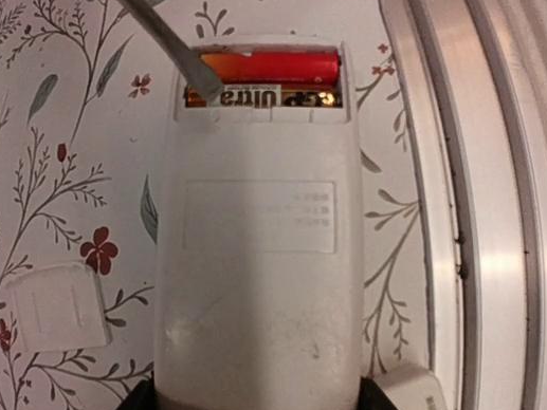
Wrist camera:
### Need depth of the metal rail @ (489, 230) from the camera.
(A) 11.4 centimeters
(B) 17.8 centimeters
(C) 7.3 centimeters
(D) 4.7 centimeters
A

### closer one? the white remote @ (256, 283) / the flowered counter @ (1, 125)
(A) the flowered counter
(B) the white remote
B

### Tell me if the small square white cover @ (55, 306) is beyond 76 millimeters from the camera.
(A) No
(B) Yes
B

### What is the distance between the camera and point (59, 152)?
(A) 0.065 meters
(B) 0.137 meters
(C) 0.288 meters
B

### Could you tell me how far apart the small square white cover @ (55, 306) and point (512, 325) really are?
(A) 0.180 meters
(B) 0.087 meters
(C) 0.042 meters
A

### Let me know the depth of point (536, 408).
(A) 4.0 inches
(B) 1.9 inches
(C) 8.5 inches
A

